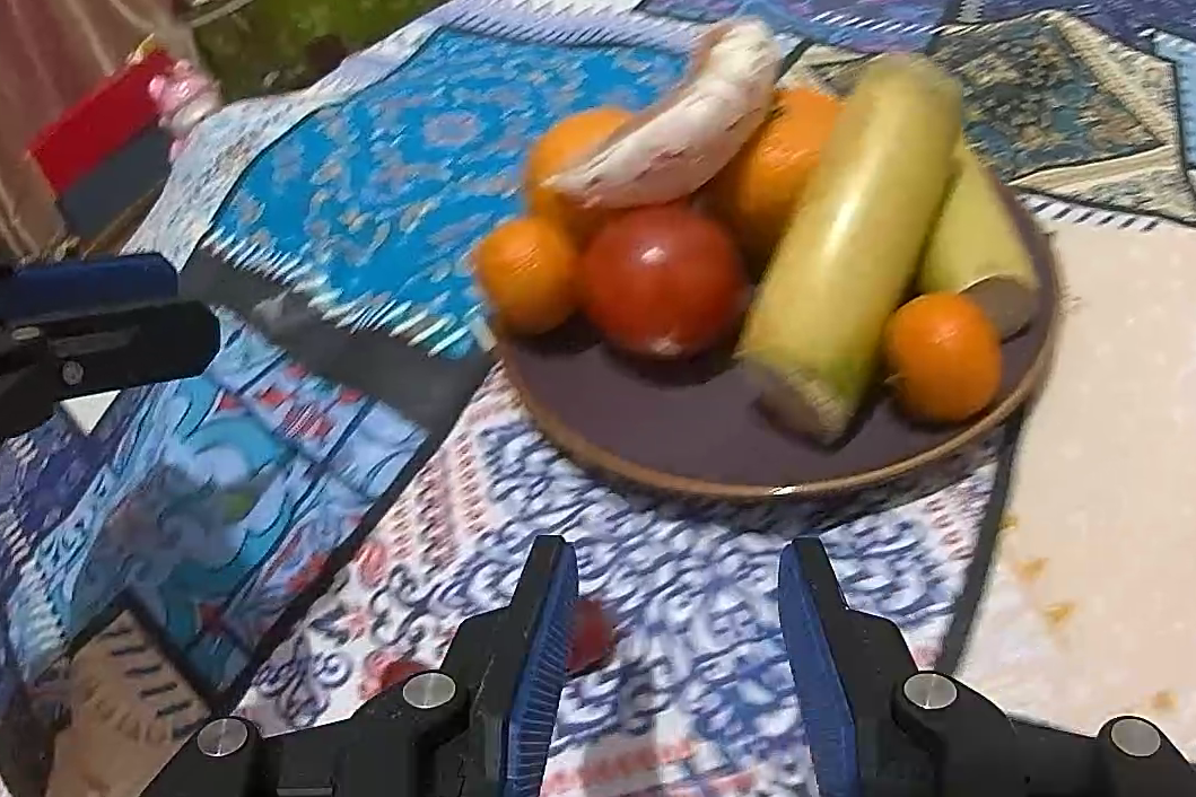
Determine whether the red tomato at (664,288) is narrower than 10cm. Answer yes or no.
yes
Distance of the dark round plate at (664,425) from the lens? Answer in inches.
8.0in
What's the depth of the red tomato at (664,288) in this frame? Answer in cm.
19.5cm
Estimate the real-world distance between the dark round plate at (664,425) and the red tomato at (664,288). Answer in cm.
4.0cm
